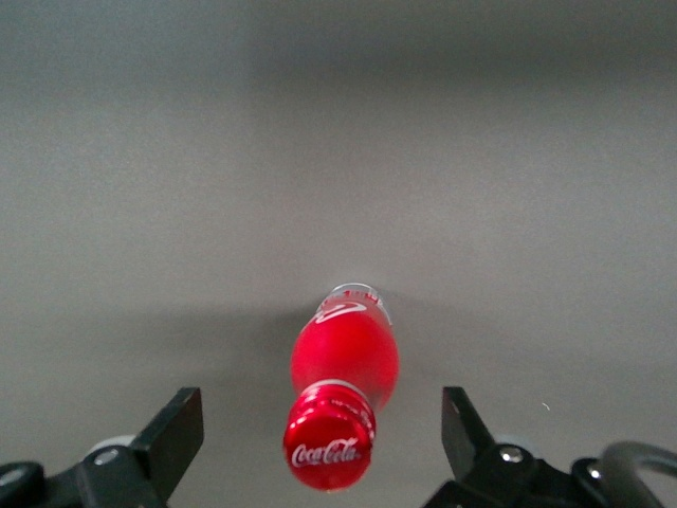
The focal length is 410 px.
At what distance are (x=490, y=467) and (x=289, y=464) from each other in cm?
5.9

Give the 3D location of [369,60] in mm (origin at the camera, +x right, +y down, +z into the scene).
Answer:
(19, -136, 285)

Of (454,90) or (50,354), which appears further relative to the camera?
(50,354)

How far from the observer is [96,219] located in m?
0.301

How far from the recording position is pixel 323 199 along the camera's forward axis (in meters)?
0.291

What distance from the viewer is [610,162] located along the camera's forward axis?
0.920 ft

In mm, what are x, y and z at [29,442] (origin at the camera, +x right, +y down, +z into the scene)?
(-242, 145, 312)

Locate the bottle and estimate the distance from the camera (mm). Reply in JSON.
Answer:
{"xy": [344, 361], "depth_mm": 155}

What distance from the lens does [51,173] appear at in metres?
0.300

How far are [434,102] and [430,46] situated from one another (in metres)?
0.039

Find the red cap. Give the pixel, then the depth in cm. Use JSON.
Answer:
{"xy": [328, 453], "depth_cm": 12.0}

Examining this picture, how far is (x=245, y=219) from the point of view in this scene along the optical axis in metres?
0.295

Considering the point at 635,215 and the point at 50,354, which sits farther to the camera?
the point at 50,354

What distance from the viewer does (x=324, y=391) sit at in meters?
0.130

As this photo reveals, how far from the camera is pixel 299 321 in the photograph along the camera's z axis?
29.6 centimetres

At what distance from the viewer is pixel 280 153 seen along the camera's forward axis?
0.956 feet

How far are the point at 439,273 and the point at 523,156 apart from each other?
0.330 feet

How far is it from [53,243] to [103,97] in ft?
0.377

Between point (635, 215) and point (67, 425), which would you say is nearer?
point (635, 215)
